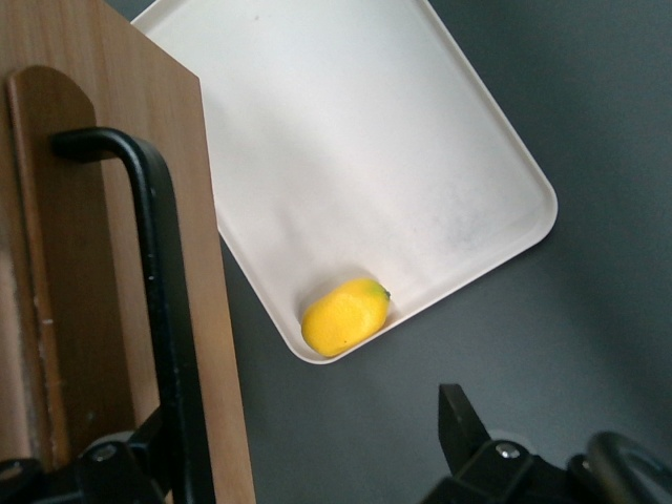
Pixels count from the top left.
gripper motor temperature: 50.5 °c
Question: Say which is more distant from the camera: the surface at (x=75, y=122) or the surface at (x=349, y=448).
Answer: the surface at (x=349, y=448)

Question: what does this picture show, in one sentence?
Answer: it's a view from a gripper camera of a yellow lemon on a white tray, next to a wooden panel with a black handle.

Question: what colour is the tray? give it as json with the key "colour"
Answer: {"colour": "white"}

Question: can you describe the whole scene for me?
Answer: a white tray with rounded corners sits on a dark grey surface, with a yellow lemon near one of its corners. on the left there's a wooden panel with a black handle, covering part of the tray. black gripper parts poke in along the bottom edge.

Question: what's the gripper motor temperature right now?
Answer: 50.5 °c

